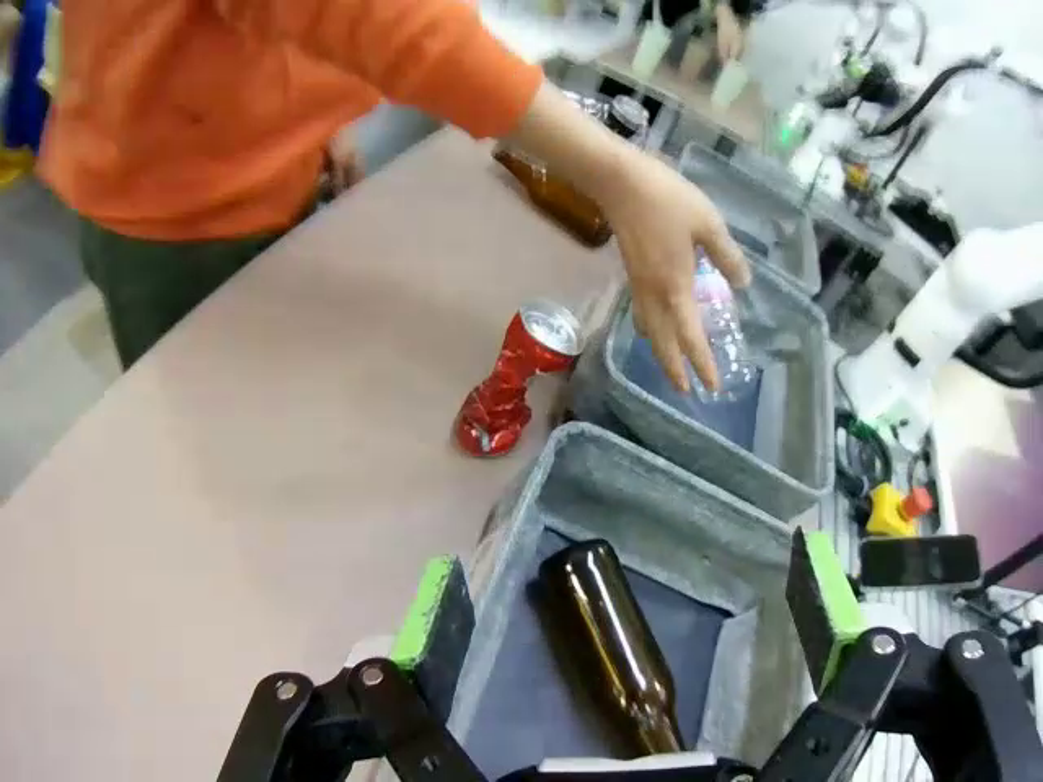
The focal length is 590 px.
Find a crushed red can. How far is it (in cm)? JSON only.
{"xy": [545, 334], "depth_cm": 39.1}
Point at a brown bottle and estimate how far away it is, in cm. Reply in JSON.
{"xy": [592, 610], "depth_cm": 34.6}
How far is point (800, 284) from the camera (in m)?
0.64
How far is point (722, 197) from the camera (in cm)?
87.1
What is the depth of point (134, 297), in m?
0.52
